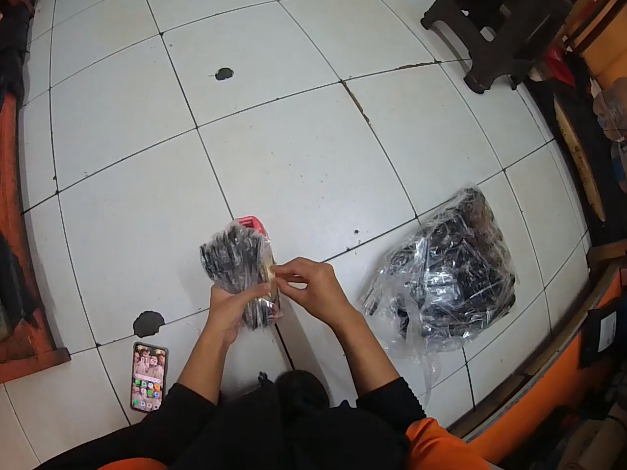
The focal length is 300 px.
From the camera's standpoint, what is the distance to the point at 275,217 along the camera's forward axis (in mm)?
635

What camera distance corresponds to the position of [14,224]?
0.42 metres

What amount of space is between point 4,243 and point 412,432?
789 millimetres

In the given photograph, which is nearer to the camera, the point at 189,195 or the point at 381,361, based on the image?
the point at 381,361

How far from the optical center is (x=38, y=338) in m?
0.39

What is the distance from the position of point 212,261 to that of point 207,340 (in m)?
0.12

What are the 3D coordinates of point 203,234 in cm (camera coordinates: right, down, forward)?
(-22.8, -0.1, 59.8)

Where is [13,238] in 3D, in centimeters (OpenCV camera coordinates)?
(-63.6, 1.4, 40.8)

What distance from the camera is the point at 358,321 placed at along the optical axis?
424mm

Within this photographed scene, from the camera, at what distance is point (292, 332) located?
0.60 m

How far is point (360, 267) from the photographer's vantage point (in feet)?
2.13

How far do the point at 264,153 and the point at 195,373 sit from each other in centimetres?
48.2

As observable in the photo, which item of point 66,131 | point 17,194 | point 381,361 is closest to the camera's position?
point 381,361

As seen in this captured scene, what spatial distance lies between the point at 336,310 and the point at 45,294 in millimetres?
664

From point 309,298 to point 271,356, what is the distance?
0.23 m

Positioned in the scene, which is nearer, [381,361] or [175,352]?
[381,361]

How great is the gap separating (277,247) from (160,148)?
1.181 ft

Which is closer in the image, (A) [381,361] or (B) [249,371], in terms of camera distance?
(A) [381,361]

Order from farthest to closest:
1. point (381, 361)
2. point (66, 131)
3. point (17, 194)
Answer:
point (66, 131)
point (17, 194)
point (381, 361)

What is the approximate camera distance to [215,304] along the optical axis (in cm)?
43.8

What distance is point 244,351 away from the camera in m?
0.57

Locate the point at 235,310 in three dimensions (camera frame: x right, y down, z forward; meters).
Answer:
(-0.114, 0.115, 0.433)

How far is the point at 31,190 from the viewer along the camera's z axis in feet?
1.72
